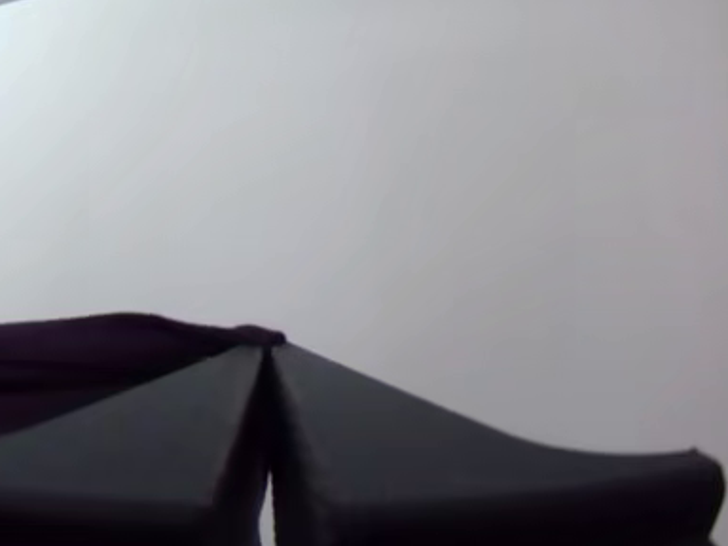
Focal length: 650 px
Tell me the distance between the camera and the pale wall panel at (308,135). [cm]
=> roughly 74.7 centimetres
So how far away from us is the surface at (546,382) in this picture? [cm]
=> roughly 69.3 centimetres
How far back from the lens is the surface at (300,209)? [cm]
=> roughly 73.6 centimetres
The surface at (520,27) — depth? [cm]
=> roughly 74.4 centimetres
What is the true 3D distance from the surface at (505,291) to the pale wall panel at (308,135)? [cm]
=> roughly 28.8 centimetres
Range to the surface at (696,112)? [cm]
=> roughly 71.3 centimetres
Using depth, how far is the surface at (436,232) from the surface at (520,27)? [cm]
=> roughly 27.6 centimetres
